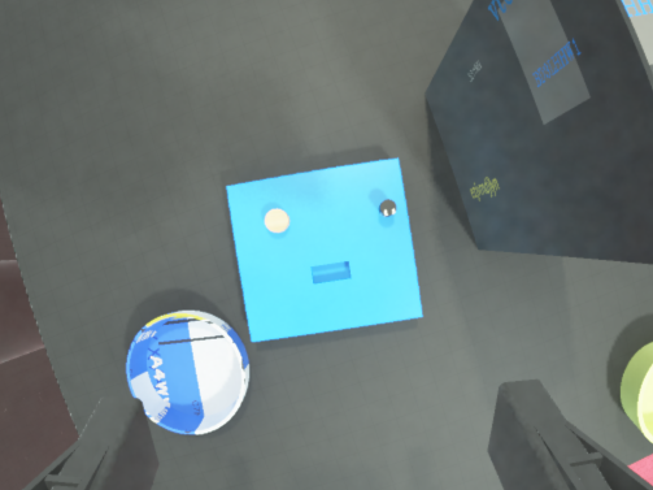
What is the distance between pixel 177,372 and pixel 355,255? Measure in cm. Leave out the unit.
11.3
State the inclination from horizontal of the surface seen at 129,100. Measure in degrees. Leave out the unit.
0
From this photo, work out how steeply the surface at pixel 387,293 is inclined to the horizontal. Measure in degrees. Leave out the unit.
0
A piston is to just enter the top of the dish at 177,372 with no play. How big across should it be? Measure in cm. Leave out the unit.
5.9
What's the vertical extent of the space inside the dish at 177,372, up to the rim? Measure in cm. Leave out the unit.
2.0
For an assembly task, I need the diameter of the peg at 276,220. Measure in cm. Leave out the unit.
1.0
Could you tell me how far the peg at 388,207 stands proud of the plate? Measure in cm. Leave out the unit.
1.2
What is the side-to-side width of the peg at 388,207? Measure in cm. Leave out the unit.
0.7
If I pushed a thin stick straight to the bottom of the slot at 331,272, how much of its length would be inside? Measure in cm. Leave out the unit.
0.7
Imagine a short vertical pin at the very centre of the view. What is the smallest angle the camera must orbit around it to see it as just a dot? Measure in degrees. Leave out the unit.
2
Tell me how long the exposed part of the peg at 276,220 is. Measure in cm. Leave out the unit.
0.8
